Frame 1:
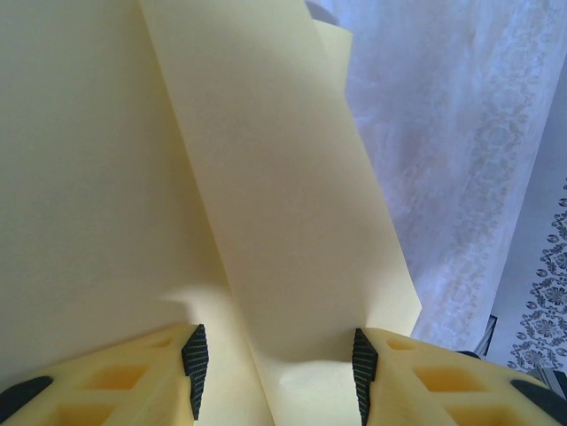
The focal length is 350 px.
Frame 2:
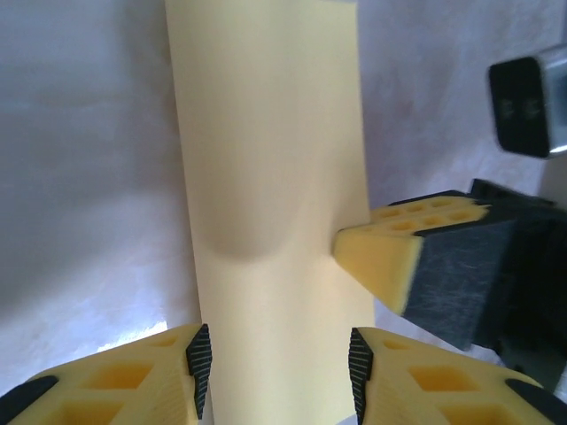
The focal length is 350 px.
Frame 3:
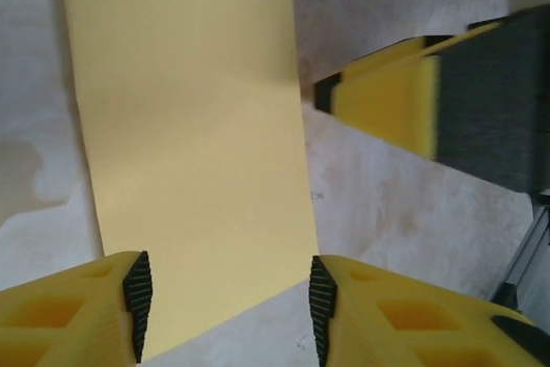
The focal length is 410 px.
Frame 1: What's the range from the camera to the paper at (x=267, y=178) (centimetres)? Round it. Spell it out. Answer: Nine centimetres
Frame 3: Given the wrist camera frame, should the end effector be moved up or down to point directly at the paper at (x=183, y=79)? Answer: Up
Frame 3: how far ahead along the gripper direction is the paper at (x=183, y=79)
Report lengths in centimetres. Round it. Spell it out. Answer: Nine centimetres
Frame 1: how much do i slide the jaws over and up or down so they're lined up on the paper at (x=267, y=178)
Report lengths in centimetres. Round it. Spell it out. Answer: Zero centimetres to the left and four centimetres up
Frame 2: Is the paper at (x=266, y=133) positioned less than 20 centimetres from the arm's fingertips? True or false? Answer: True
